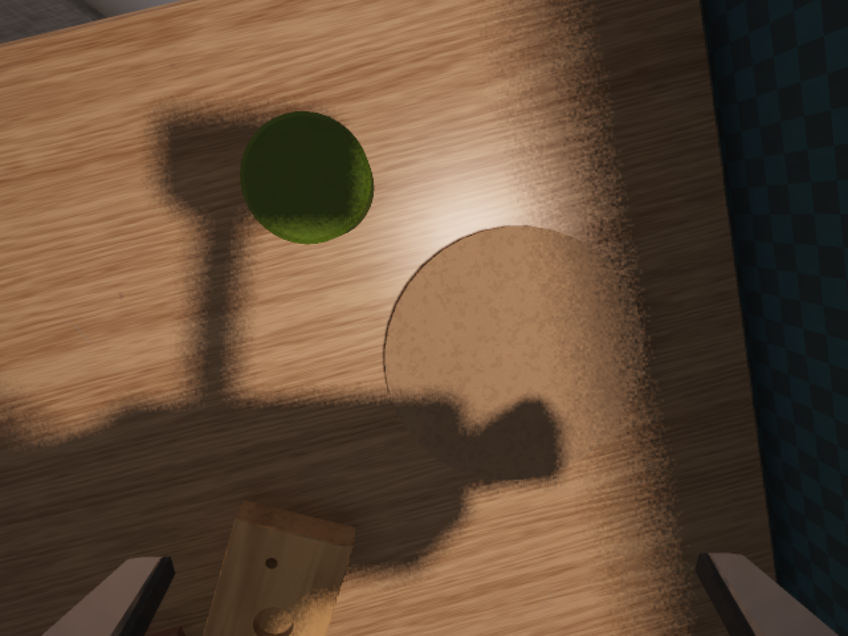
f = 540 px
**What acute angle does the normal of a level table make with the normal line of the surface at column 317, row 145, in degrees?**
about 0°

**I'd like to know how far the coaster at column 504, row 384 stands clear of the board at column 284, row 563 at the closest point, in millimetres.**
about 43 mm

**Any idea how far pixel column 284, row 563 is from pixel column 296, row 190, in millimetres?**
about 134 mm

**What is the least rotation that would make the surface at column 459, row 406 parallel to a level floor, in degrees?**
about 0°

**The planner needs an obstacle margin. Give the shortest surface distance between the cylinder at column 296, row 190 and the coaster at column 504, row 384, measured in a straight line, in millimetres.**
about 26 mm

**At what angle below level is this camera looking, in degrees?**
about 79°

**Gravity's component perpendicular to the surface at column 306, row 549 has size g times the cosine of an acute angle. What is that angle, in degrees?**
about 0°

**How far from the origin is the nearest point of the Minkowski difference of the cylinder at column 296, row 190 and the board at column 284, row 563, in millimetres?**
about 103 mm

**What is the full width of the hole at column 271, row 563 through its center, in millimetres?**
about 4 mm

